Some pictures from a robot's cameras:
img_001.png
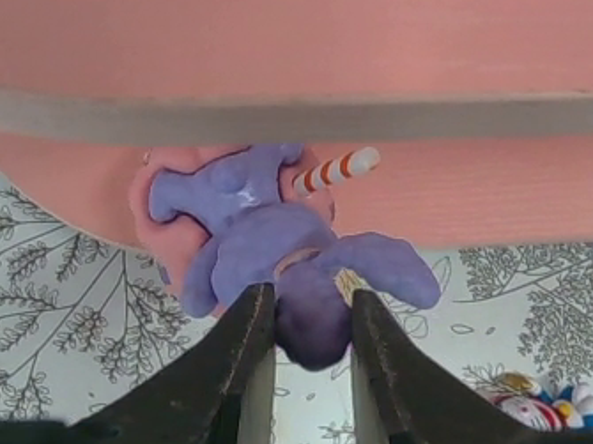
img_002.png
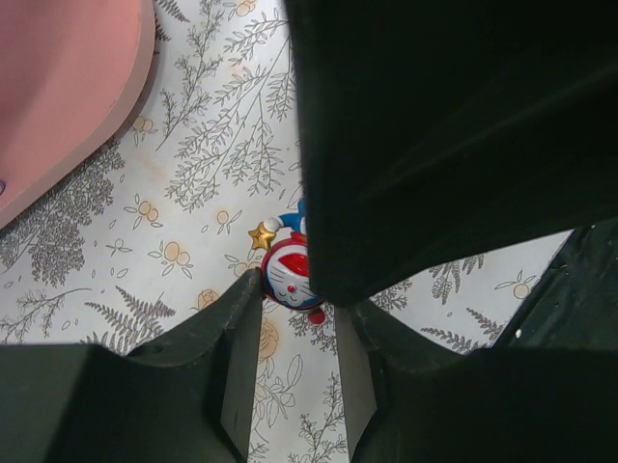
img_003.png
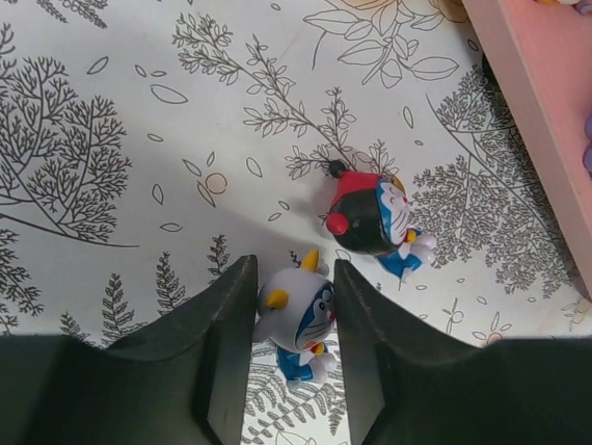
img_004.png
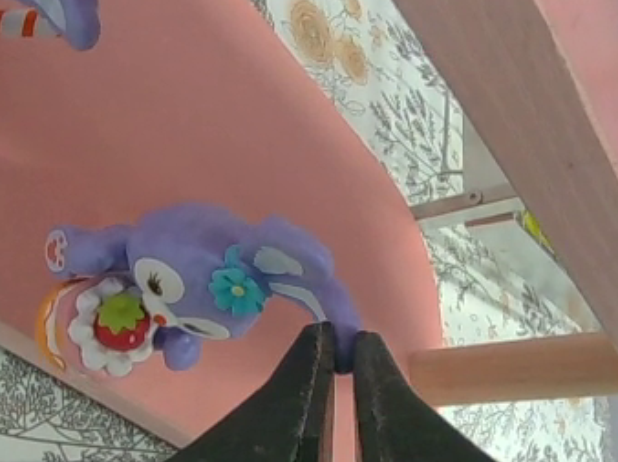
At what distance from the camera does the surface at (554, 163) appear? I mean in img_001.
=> 0.246 m
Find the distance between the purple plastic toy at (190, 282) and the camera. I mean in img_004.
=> 0.170 m
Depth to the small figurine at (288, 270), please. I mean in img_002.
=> 0.136 m
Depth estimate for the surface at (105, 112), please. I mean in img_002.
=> 0.237 m
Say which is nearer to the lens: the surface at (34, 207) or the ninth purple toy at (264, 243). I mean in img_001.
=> the ninth purple toy at (264, 243)
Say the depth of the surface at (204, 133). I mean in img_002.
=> 0.254 m
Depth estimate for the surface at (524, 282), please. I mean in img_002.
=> 0.210 m
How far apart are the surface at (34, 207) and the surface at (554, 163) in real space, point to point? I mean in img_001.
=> 0.188 m
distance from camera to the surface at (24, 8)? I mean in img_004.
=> 0.170 m
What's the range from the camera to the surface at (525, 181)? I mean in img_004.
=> 0.102 m
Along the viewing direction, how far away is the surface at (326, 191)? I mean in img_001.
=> 0.184 m
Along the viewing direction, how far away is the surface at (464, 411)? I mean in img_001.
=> 0.081 m
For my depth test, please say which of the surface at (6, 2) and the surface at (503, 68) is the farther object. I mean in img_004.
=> the surface at (6, 2)
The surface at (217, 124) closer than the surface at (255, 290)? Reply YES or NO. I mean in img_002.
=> NO
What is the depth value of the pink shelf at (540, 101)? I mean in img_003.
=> 0.137 m
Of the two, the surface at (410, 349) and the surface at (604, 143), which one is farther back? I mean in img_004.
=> the surface at (410, 349)
